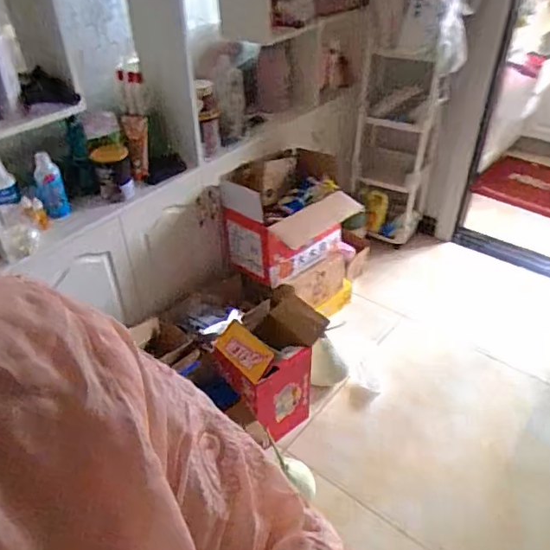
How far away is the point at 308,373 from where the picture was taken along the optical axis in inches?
53.60

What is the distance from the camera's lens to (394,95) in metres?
1.53

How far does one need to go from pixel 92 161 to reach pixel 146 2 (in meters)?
0.38

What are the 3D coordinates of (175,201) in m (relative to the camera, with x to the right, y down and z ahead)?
(-0.263, -0.196, 1.354)

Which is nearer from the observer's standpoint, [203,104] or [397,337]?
[203,104]

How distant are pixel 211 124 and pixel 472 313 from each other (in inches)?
44.36

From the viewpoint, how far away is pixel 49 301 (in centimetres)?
22.0

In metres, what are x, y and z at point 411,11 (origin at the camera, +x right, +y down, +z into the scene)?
(0.327, -0.631, 1.234)

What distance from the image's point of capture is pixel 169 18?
3.842 feet

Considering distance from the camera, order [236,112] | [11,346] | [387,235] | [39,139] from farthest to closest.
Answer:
[387,235], [236,112], [39,139], [11,346]

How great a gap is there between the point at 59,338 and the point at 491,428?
1.49 metres

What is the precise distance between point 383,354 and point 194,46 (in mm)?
1060

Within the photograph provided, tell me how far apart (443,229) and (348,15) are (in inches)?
32.49

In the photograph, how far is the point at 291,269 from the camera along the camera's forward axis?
1.52 m

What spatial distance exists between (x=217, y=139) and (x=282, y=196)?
0.24m

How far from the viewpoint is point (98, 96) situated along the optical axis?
1304mm

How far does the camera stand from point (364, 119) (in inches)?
63.80

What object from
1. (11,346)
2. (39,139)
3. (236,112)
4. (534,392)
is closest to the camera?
(11,346)

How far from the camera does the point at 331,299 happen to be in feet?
5.21

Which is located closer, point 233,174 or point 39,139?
point 39,139

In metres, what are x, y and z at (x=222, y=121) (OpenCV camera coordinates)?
(-0.142, -0.416, 1.385)

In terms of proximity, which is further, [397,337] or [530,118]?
[530,118]

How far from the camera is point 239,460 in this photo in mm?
310
